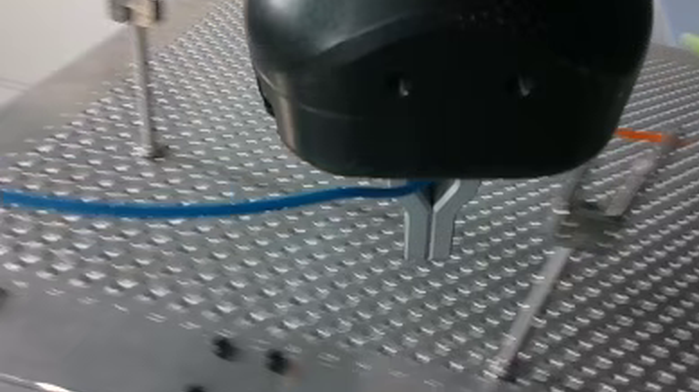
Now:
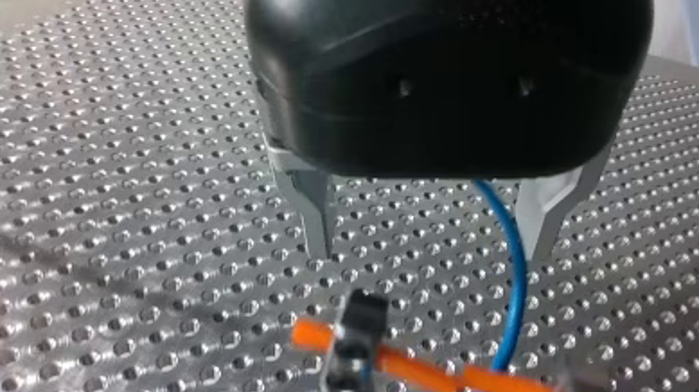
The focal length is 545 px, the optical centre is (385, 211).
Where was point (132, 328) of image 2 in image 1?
[341, 221]
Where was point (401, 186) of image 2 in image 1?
hidden
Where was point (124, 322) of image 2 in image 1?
[335, 218]
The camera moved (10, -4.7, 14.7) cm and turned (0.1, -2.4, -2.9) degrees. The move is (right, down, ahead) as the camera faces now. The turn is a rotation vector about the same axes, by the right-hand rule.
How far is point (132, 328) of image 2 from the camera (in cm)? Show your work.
Match in image 1: (341, 221)
Lens distortion: small
With the camera's turn undone = (341, 221) rotated by (-0.1, 2.4, 2.9) degrees = (363, 220)
Disparity in x = 363 − 132 = 231 px
Pixels from centre = 363 − 385 = -22 px
Depth = (focal length × move right − pixels from centre × move ahead) ÷ disparity = (545 × 10 − (-22) × 14.7) ÷ 231 = (5450 − (-323.4)) ÷ 231 = 5773.4 ÷ 231 = 25.0 cm
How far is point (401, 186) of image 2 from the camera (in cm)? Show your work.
Match in image 1: hidden, so can't triangulate
Depth by eye ≈ 36.9 cm
